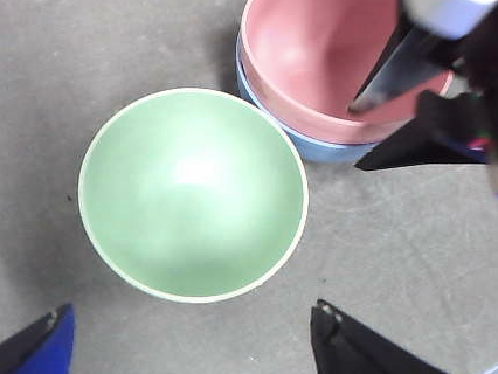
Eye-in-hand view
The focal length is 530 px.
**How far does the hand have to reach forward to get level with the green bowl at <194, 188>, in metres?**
Around 0.285 m

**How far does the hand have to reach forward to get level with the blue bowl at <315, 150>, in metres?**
Around 0.255 m

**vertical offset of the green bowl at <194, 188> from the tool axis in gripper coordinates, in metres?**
0.058 m down

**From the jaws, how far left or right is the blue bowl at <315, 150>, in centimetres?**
8.6 cm to the right

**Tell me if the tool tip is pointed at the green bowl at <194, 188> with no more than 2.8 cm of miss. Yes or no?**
No

